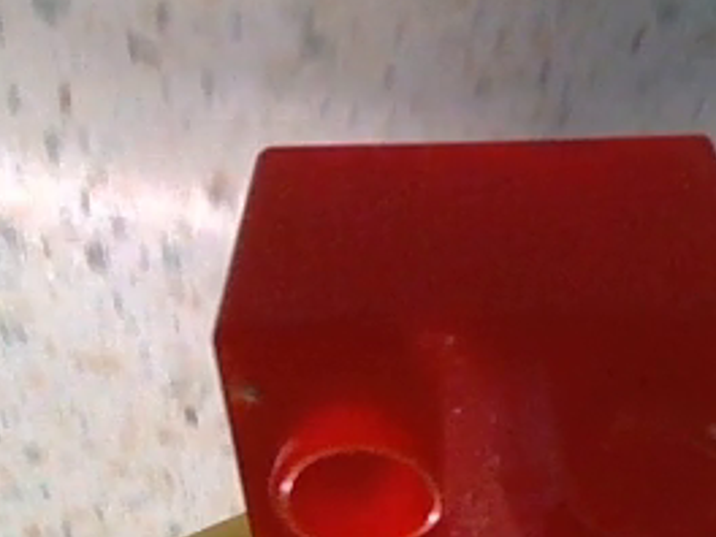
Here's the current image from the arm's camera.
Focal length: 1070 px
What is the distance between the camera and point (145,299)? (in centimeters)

Looks like 14.9 centimeters.

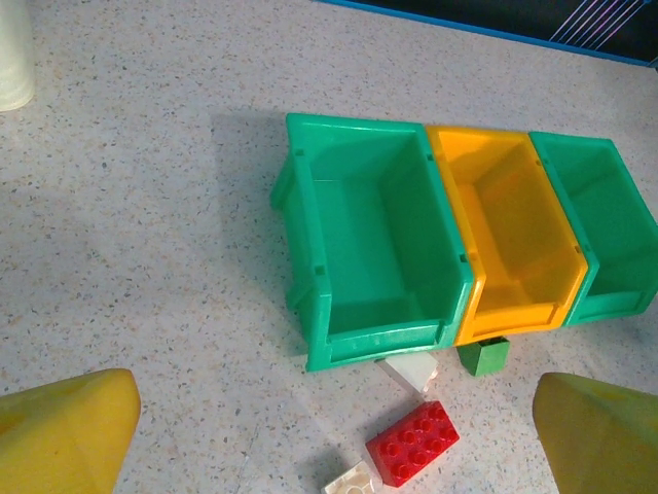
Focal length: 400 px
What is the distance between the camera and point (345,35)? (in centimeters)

Looks like 47.6 centimeters.

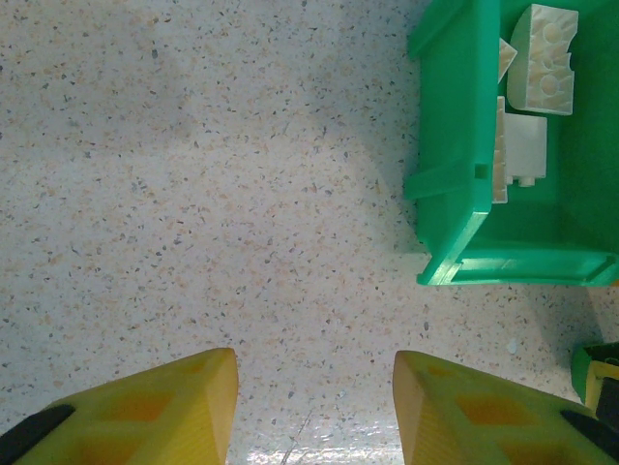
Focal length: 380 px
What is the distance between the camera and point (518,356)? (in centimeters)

Looks like 25.0 centimeters.

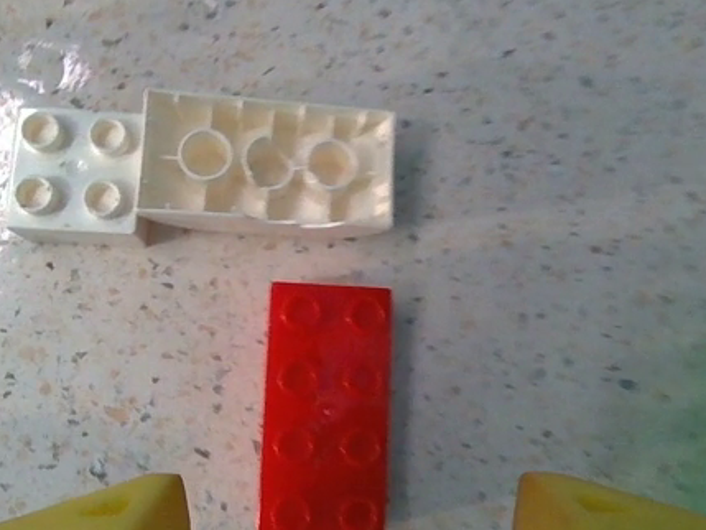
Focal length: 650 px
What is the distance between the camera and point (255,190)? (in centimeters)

Looks like 16.3 centimeters.

